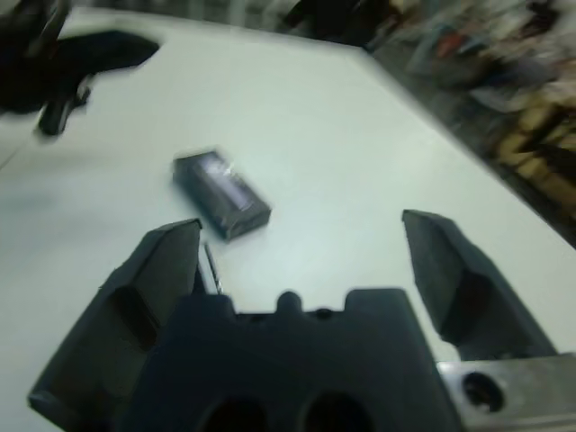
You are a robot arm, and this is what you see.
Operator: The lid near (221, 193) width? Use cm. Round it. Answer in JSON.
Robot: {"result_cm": 6}
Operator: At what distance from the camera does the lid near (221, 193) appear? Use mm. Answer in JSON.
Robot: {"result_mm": 281}
